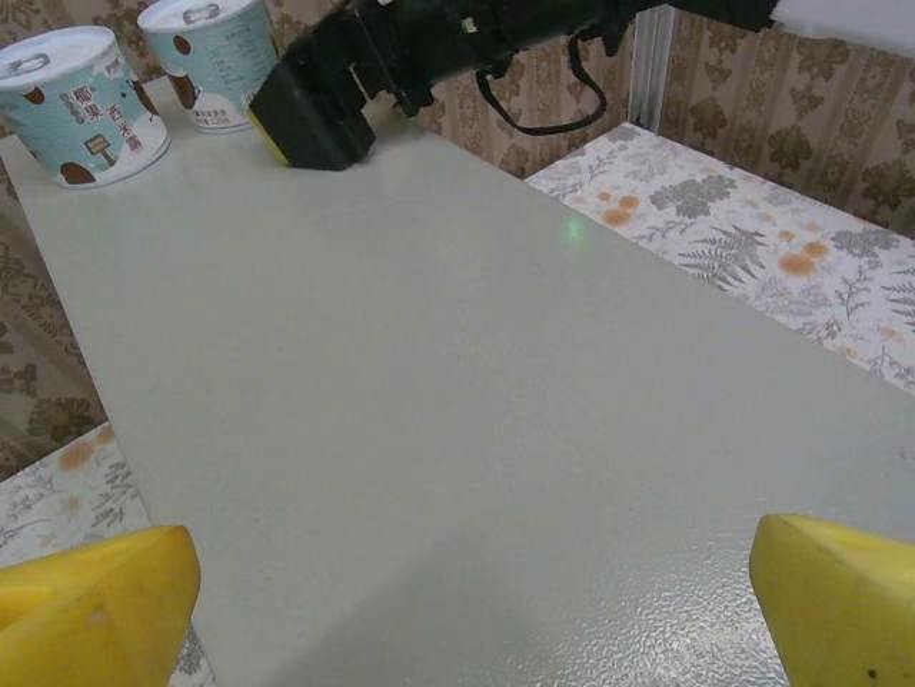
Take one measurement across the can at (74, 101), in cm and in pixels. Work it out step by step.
Actual span ≈ 9.3 cm
Endpoints: (37, 36), (118, 179)
Span in pixels = √((118 - 37)² + (179 - 36)²) = 164 px
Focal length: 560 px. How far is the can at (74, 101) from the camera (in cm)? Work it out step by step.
Depth = focal length · actual span / span in pixels = 560 · 9.3 / 164 = 31.8 cm
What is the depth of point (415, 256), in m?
0.25
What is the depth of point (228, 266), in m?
0.26
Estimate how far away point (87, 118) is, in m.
0.30
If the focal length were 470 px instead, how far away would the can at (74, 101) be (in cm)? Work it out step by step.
Depth = focal length · actual span / span in pixels = 470 · 9.3 / 164 = 26.7 cm
